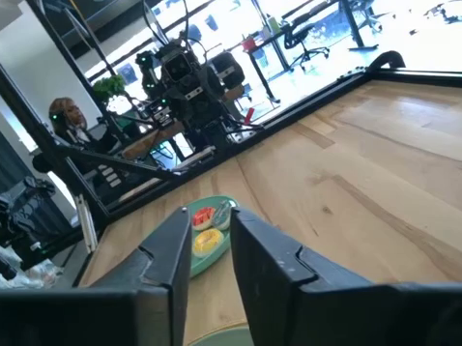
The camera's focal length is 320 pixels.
How much further along its pointing direction must the tool tip go to reach the level of the yellow donut?
[a] 138.5 cm
[b] 48.7 cm
[c] 28.9 cm
[d] 82.1 cm
=> c
